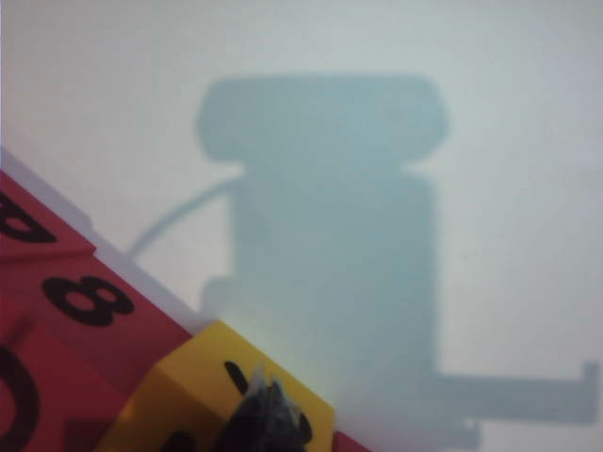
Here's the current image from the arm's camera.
alignment offset from the gripper axis to the block seen at (32, 233)	72 millimeters to the left, then 14 millimeters up.
forward reach from the jaw tips to the block seen at (32, 233)	43 millimeters.
